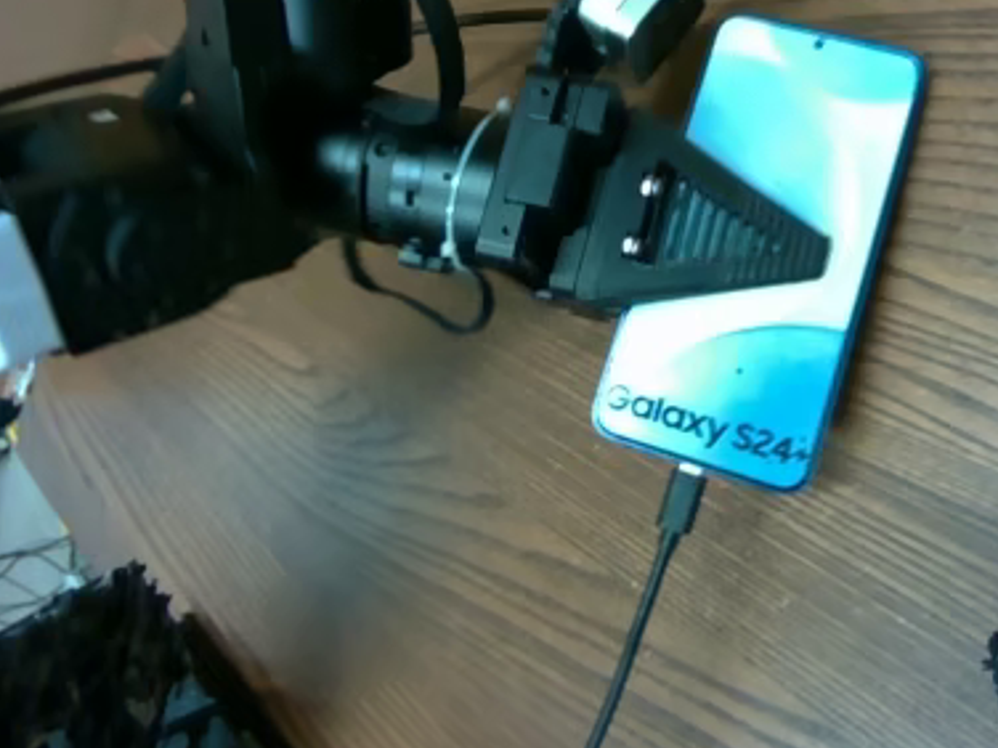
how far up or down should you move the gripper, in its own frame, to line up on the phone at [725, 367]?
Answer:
Shift 7 cm down.
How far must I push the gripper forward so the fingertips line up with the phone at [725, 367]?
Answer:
Still 18 cm.
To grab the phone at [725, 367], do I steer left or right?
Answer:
I'd say right.
